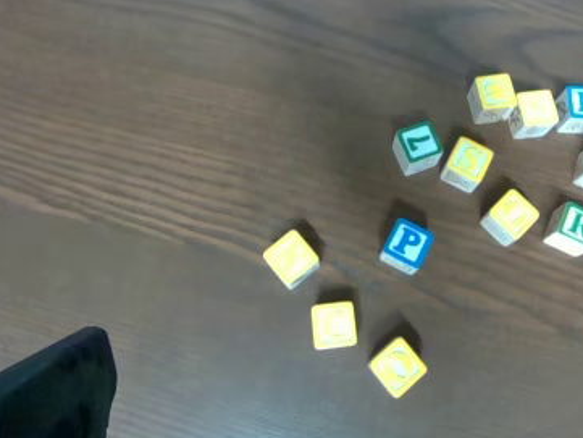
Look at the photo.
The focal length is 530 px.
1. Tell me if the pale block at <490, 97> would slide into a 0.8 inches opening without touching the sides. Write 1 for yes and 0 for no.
0
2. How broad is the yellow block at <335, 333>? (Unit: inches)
Close to 1.1 inches.
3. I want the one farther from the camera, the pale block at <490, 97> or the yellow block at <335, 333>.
The pale block, by depth.
